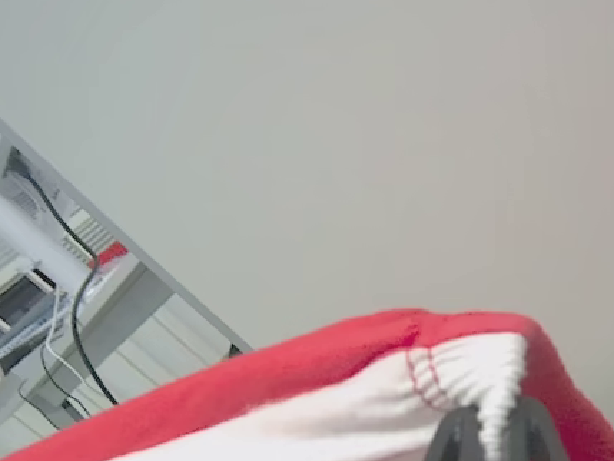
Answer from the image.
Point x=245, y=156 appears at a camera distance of 65 centimeters.
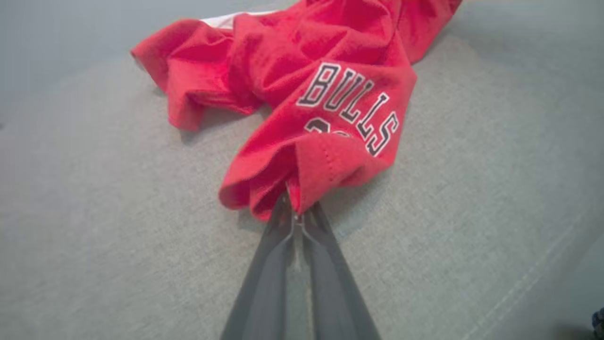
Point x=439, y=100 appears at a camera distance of 18 centimeters.
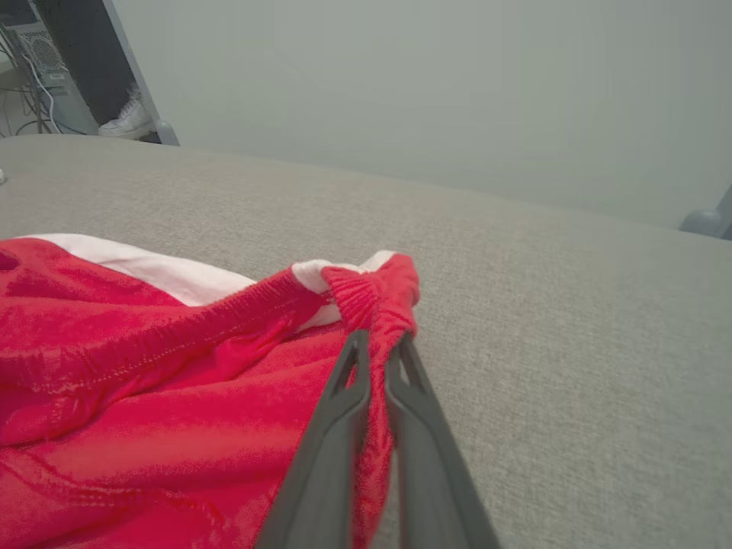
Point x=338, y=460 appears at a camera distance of 6 centimeters.
